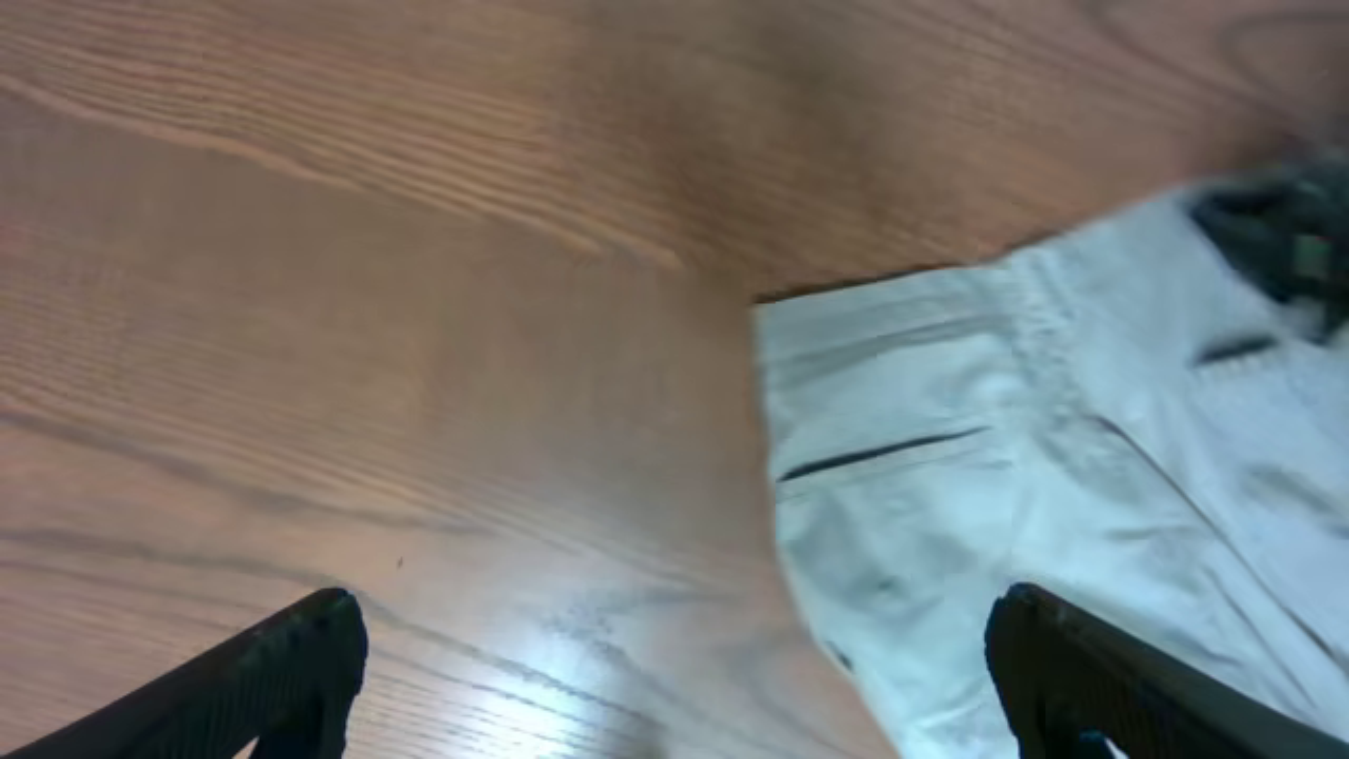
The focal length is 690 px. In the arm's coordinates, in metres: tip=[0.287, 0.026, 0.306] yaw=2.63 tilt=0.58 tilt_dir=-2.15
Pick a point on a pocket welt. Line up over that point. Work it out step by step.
Pocket welt: pixel (886, 450)
Going straight down, the gripper lands at: (651, 503)
Error right in the picture ≈ 0.142 m
Error up in the picture ≈ 0.033 m
Picture right, in the arm's axes = (cos(yaw), sin(yaw)) = (cos(2.63), sin(2.63)) = (-0.872, 0.490)
Picture up, in the arm's axes = (-sin(yaw), cos(yaw)) = (-0.490, -0.872)
Move = error right × picture right + error up × picture up = 0.142 × (-0.872, 0.490) + 0.033 × (-0.490, -0.872) = (-0.140, 0.041) m
Target = tip + move = (0.287, 0.026) + (-0.140, 0.041) = (0.147, 0.067) m
Length of the move = √((-0.140)² + 0.041²) = 0.146 m
Already lined up (within 0.02 m)? 0.146 ≥ 0.02, so no
